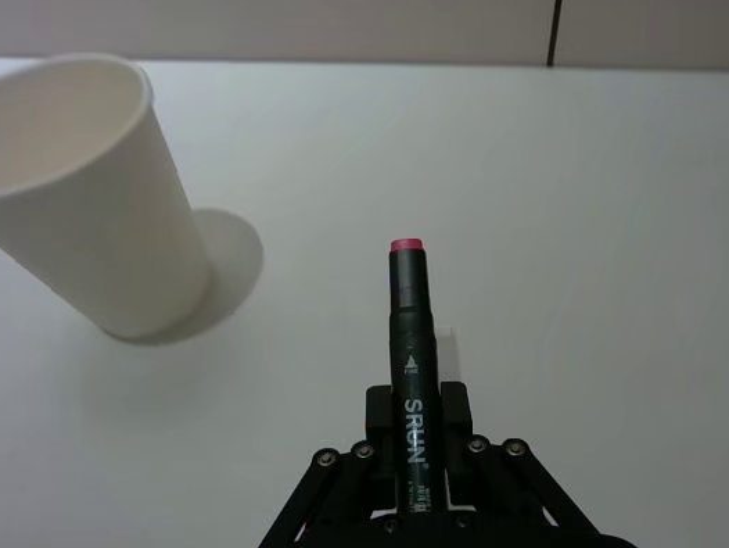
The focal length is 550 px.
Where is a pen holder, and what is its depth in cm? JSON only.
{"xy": [93, 197], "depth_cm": 19.8}
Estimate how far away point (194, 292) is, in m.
0.272
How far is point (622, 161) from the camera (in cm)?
32.0
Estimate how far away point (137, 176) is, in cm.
20.9
